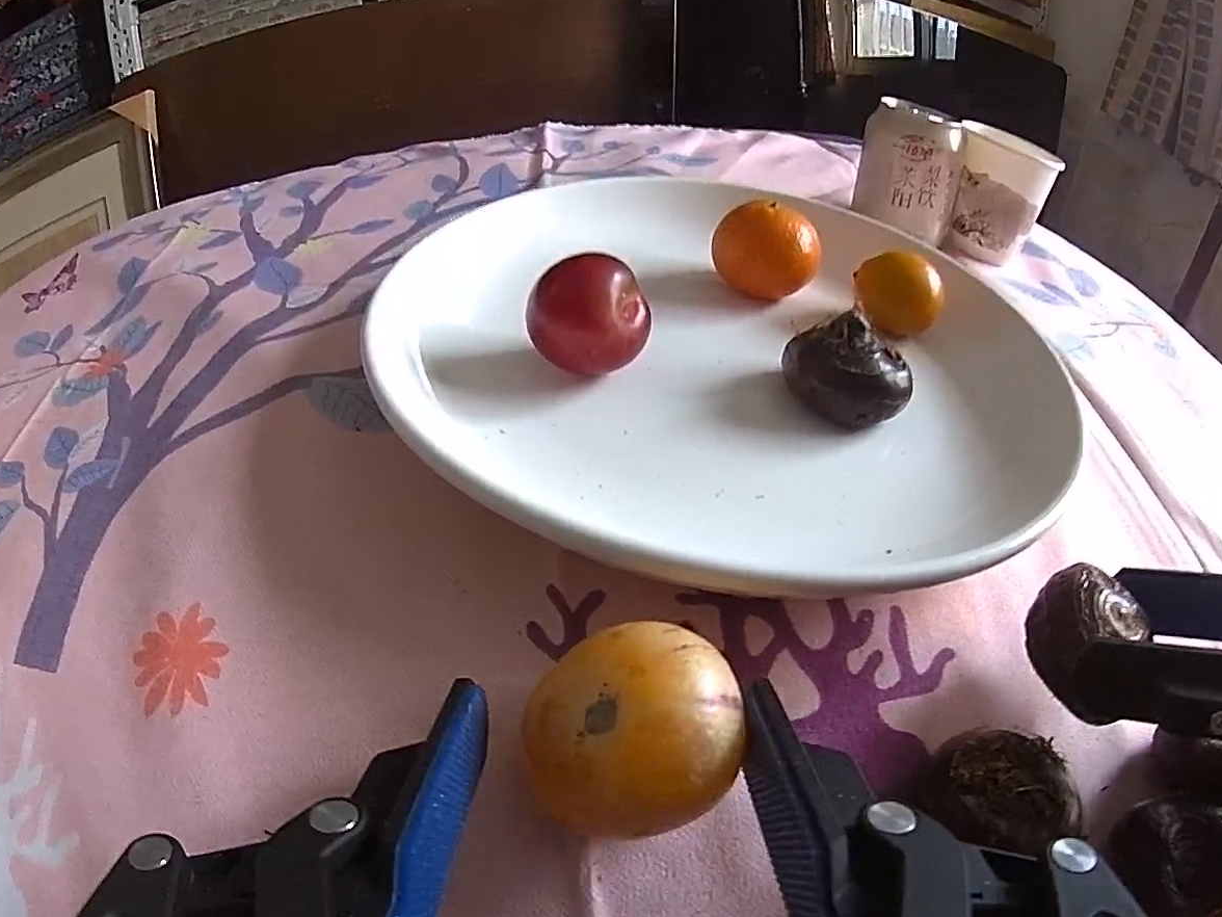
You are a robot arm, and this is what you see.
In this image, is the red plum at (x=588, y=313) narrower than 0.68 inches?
no

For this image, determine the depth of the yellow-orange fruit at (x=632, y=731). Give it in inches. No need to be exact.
about 4 inches

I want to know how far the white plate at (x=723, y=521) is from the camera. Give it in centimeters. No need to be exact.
about 17 centimeters

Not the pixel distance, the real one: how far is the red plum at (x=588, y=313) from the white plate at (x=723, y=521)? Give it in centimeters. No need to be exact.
about 8 centimeters

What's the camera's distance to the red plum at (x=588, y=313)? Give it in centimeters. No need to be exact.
about 19 centimeters

